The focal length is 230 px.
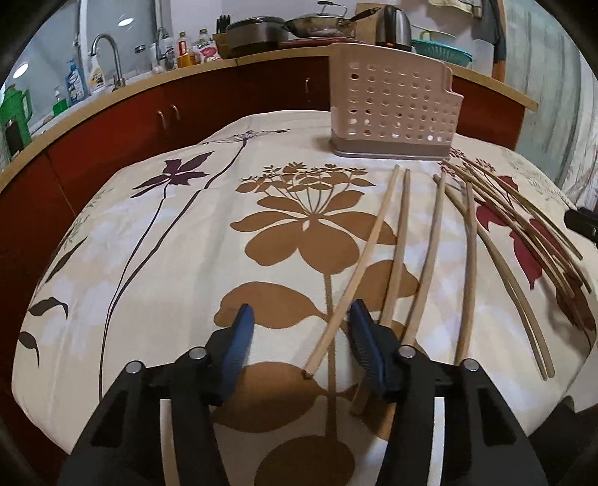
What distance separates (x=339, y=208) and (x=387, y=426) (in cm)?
16.5

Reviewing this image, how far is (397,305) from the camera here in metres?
0.127

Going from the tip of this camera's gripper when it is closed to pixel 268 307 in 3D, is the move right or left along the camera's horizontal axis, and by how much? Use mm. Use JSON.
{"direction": "left", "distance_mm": 18}

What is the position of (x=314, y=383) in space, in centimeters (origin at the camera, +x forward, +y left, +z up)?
(10.0, -0.7, -6.6)

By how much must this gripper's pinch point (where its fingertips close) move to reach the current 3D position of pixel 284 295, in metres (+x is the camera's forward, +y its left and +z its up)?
(0.006, 0.009, 0.008)

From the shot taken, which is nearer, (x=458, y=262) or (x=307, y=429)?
(x=307, y=429)

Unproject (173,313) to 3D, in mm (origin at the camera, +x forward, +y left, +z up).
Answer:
(128, 82, -40)

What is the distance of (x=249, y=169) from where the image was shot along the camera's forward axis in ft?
0.837

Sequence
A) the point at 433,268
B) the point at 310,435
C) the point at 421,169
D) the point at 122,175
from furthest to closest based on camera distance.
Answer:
the point at 122,175, the point at 421,169, the point at 433,268, the point at 310,435

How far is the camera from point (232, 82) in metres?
0.728

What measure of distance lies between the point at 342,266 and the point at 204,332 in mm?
97

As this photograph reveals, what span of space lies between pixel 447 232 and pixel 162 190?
0.315 metres

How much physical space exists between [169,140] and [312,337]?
75.9cm

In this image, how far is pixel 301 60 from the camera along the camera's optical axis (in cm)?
60.1

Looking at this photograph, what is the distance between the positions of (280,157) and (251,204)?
10.7 cm

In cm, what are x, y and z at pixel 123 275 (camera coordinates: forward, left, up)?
(15.1, 15.1, -2.0)

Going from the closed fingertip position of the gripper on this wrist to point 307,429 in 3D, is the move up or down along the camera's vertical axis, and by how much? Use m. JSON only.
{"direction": "down", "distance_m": 0.049}

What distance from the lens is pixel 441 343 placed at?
107 mm

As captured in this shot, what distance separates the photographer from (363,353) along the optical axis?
90mm

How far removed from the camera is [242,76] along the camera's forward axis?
0.727m

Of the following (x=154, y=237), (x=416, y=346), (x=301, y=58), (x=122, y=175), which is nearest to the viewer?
(x=416, y=346)

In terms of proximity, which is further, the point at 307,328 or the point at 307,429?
the point at 307,328

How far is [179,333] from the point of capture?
119 millimetres

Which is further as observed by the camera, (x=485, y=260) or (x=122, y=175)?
(x=122, y=175)

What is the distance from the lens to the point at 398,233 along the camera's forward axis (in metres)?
0.167

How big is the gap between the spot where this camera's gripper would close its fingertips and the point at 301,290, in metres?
0.013
